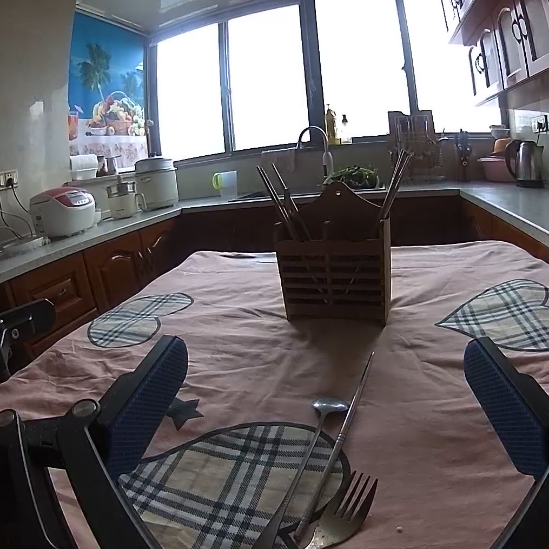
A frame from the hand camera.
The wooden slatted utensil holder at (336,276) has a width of 14.9 centimetres.
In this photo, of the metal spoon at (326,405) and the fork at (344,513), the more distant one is the metal spoon.
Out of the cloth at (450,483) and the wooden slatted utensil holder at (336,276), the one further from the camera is the wooden slatted utensil holder.
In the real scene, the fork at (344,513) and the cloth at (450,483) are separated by 7.5 centimetres, point to point.
